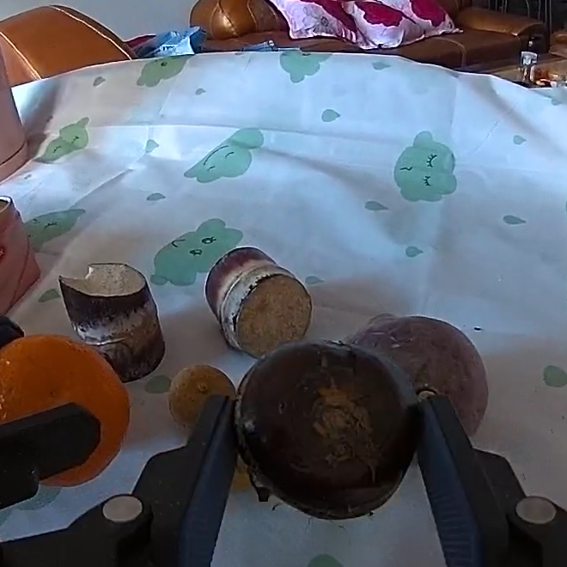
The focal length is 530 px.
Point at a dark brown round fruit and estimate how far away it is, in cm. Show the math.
Pixel: (325, 415)
Endpoints: (236, 410), (415, 448)
Size in the image = √((415 - 236)² + (448 - 410)²) = 183 px
Actual size ≈ 4.0 cm
Depth = focal length · actual size / size in the image = 530 · 4.0 / 183 = 11.6 cm
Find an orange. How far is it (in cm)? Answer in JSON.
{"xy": [39, 372], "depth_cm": 13.1}
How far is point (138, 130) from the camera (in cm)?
41.5
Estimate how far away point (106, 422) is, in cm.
13.5
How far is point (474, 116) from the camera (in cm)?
35.6
